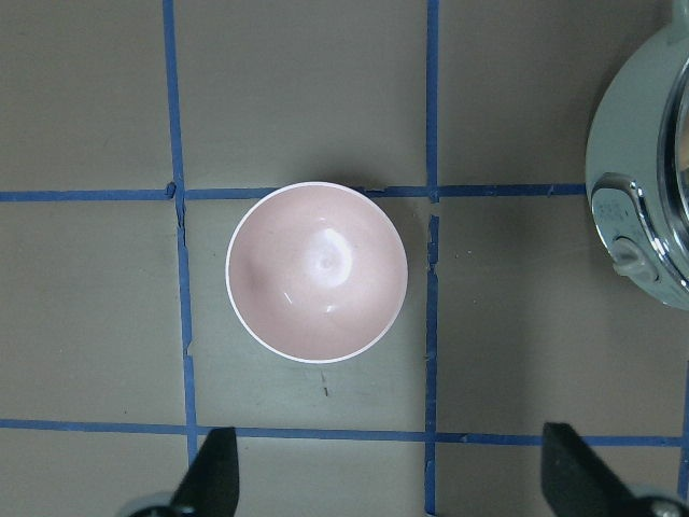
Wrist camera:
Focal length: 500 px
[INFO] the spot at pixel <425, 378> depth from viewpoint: 47.9 cm
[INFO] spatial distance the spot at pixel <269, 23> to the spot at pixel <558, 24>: 25.2 cm
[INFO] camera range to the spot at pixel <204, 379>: 49.8 cm
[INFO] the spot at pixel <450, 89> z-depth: 44.2 cm
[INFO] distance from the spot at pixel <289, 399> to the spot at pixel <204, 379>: 8.8 cm
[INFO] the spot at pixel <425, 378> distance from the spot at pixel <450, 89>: 26.8 cm
